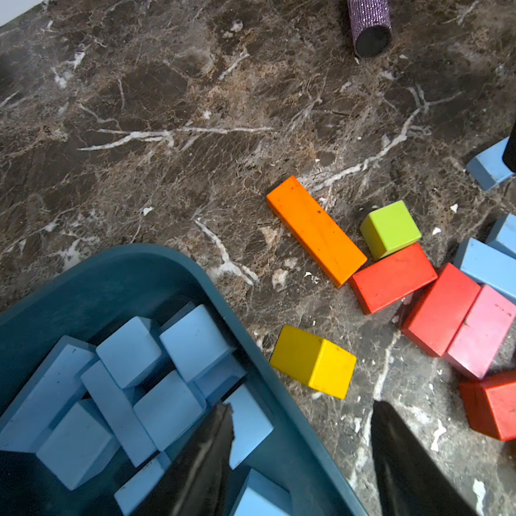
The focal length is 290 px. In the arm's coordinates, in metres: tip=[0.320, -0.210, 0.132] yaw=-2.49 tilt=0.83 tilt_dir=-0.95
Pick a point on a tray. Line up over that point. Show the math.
Tray: at (160, 254)
Spot straight below the gripper: (294, 397)
Gap right in the image ≈ -0.074 m
Gap up in the image ≈ 0.068 m
Image right, in the arm's axes = (cos(yaw), sin(yaw)) = (cos(-2.49), sin(-2.49)) = (-0.795, -0.606)
Image up, in the arm's axes = (-sin(yaw), cos(yaw)) = (0.606, -0.795)
Move = gap right × image right + gap up × image up = -0.074 × (-0.795, -0.606) + 0.068 × (0.606, -0.795) = (0.100, -0.009) m
Goal = tip + move = (0.320, -0.210) + (0.100, -0.009) = (0.420, -0.219) m
Distance to move = √(0.100² + (-0.009)²) = 0.100 m
Lined up before moving (within 0.02 m)? 0.100 ≥ 0.02, so no
